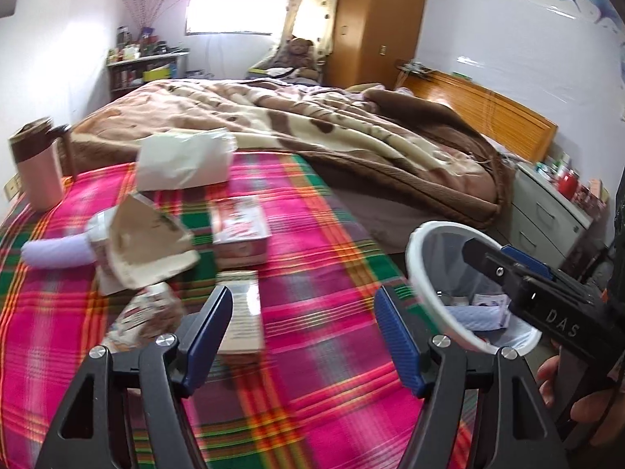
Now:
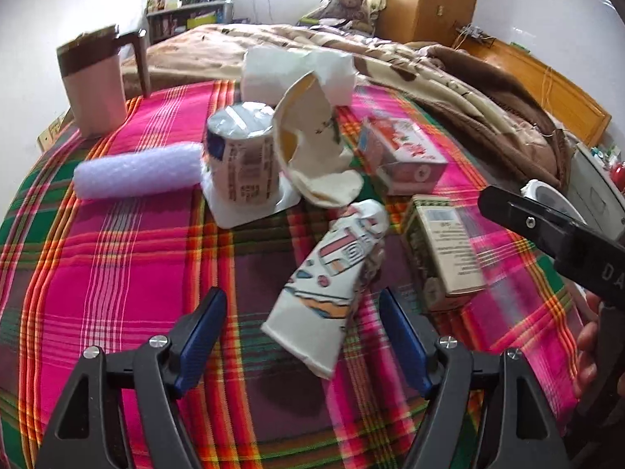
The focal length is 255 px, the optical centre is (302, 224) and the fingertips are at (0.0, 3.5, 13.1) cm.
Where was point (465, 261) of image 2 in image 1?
[241, 328]
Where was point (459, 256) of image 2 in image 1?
[237, 324]
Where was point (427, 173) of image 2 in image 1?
[250, 248]
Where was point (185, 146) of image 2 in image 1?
[83, 237]
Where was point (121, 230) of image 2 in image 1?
[51, 292]
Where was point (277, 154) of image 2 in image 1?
[112, 252]
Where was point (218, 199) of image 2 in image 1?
[101, 275]
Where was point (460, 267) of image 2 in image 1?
[235, 333]
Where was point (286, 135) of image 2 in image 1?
[119, 237]
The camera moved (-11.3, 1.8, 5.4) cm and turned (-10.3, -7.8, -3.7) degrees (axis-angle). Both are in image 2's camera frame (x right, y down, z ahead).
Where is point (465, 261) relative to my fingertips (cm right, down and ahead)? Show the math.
Match in image 1: (241, 328)
Lens distortion: too large to triangulate
Estimated depth ≈ 12.1 cm
Right of the camera ≈ 9.2 cm
Down from the camera ≈ 2.1 cm
From the fingertips = (right, down, depth) - fingertips = (9.2, 2.1, 12.1) - (0.0, 3.5, 13.1) = (9.2, -1.4, -1.0) cm
Between the fingers? no
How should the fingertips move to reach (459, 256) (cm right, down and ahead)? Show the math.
Match in image 1: (237, 324)
Lens distortion: too large to triangulate
Estimated depth ≈ 12.3 cm
Right of the camera ≈ 8.8 cm
Down from the camera ≈ 1.8 cm
From the fingertips = (right, down, depth) - fingertips = (8.8, 1.8, 12.3) - (0.0, 3.5, 13.1) = (8.8, -1.7, -0.8) cm
Between the fingers? no
